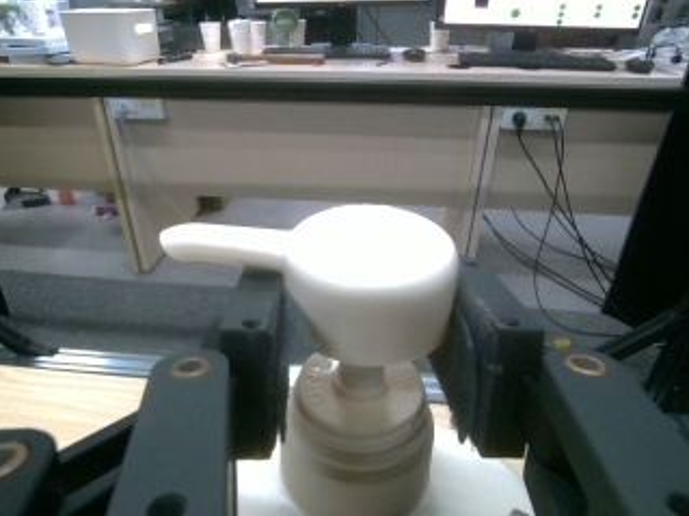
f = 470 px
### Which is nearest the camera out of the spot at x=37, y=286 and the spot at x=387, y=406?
The spot at x=387, y=406

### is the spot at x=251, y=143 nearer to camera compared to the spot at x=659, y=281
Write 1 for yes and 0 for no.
0

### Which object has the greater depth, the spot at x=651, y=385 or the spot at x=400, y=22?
The spot at x=400, y=22

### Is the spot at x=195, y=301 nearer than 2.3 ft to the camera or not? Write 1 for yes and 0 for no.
0

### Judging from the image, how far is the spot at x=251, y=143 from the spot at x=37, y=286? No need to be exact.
3 ft

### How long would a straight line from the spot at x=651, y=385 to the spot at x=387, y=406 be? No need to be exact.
5 ft

